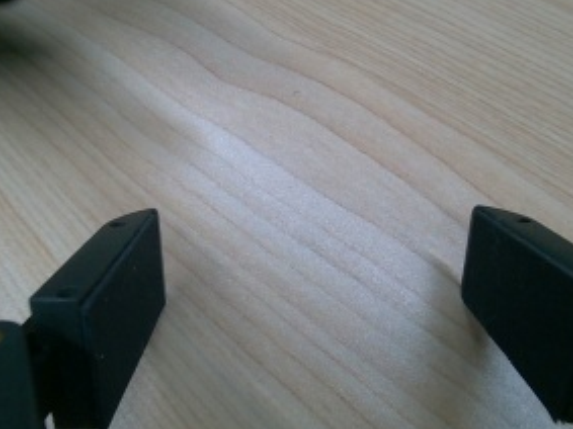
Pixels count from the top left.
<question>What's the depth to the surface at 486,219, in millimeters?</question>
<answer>83</answer>
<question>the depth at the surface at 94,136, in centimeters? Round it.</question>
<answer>13</answer>
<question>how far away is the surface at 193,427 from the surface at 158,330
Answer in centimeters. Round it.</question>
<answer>2</answer>
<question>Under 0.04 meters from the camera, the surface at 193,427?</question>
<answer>No.</answer>
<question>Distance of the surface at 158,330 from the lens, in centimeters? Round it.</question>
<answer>10</answer>
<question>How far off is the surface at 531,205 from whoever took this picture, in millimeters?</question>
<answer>119</answer>
